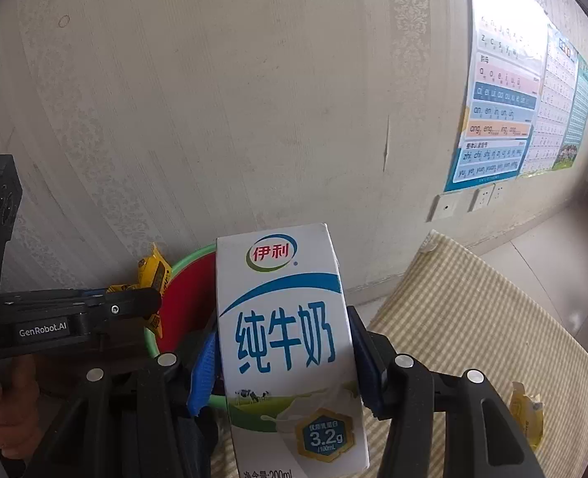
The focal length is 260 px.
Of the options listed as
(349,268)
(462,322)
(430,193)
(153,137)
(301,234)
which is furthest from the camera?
(349,268)

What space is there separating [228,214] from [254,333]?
14.56 inches

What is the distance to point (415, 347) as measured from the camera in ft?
0.875

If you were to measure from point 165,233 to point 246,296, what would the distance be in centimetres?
39.4

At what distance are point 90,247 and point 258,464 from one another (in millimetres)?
509

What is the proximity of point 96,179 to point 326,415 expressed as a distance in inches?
16.96

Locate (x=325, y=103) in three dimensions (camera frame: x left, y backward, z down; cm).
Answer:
(-4.9, -33.9, -20.1)

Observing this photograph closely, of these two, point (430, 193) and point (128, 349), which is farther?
point (128, 349)

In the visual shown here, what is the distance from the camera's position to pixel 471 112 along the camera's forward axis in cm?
39.2

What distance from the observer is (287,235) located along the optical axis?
10.8 cm

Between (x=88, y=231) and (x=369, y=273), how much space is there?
0.698 m

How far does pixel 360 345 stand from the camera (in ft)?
0.279

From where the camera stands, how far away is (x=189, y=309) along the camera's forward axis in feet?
1.282

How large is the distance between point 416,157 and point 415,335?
344mm

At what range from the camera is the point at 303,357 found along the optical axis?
0.283ft

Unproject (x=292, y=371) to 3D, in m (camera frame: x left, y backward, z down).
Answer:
(0.000, -0.084, 0.048)

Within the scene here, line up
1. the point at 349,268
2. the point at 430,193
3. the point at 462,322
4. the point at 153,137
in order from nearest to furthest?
the point at 462,322 < the point at 153,137 < the point at 430,193 < the point at 349,268

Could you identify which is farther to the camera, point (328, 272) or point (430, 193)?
point (430, 193)

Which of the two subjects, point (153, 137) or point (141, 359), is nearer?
point (153, 137)

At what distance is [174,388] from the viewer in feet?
0.208

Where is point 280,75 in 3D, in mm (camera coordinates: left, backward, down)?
(16, -293, -221)

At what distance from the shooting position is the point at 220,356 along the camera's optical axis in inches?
3.69

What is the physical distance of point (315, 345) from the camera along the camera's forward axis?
0.289 feet
